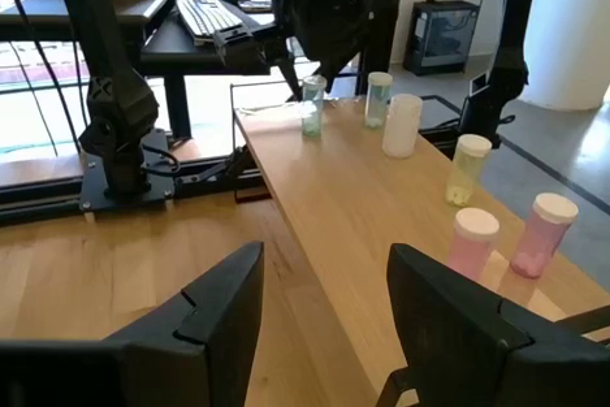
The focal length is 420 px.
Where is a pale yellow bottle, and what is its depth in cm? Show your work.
Position in the image: (472, 144)
Edge pixels: (450, 203), (478, 136)
Size in pixels = sqrt((478 - 450)**2 + (203 - 136)**2) = 73 px
Actual size ~ 6.6 cm
Distance = focal length * actual size / size in pixels = 420 * 6.6 / 73 = 38.0 cm
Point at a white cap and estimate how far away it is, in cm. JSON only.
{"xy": [556, 210], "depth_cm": 28.0}
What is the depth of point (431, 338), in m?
0.080
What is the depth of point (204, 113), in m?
2.283
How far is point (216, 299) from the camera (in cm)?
7.2
